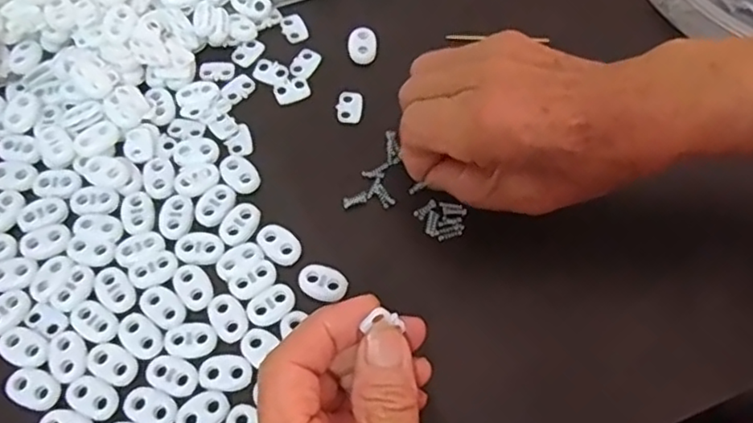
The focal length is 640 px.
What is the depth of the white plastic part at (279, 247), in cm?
30.2
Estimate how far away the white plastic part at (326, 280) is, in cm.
29.5
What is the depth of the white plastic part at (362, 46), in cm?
35.6
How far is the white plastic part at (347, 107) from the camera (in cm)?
34.0
